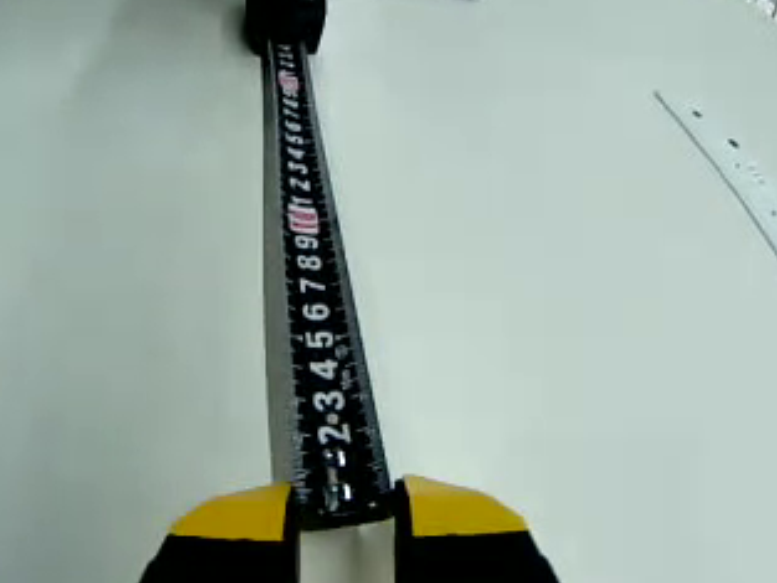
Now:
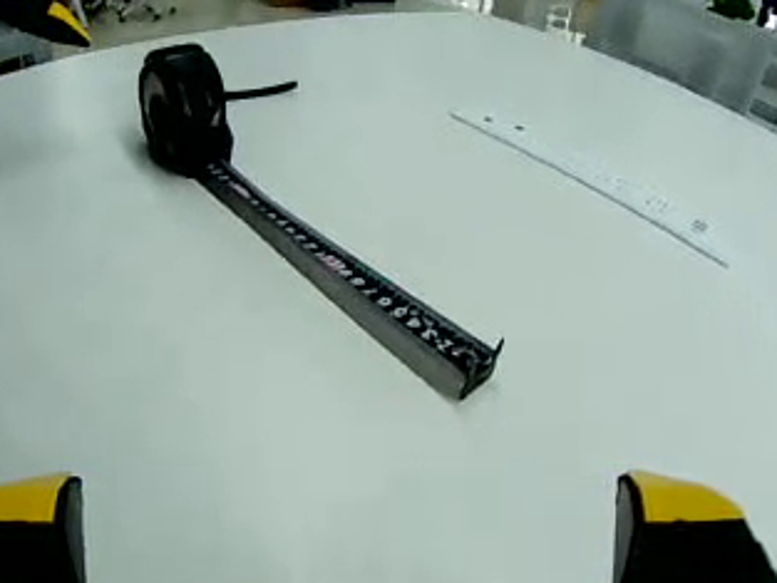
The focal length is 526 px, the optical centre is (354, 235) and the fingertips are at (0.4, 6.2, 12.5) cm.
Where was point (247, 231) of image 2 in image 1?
[259, 134]
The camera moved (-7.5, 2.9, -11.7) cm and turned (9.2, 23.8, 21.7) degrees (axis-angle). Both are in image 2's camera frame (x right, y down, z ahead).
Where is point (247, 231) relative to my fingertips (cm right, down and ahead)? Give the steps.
Match in image 1: (259, 134)
Lens distortion: small
Corrected for the turn = (259, 134) rotated by (-9.2, -23.8, -21.7) degrees = (-15, 304)
Shift in x = -15 - 247 = -262 px
Pixels from centre = -15 - 354 = -369 px
Depth = (focal length · move right - pixels from centre · move ahead) / shift = (526 · (-7.5) - (-369) · (-11.7)) / (-262) = (-3945 - 4317.3) / (-262) = -8262.3 / (-262) = 31.5 cm
Right of the camera = (x - centre x) · depth / focal length = (247 - 354) · 31.5 / 526 = -6.4 cm
Down from the camera = (y - centre y) · depth / focal length = (231 - 235) · 31.5 / 526 = -0.2 cm
Offset = (right, down, depth) - fingertips = (-6.4, -0.2, 31.5) - (0.4, 6.2, 12.5) = (-6.8, -6.4, 19.0) cm
Is that point where the fingertips would close? no
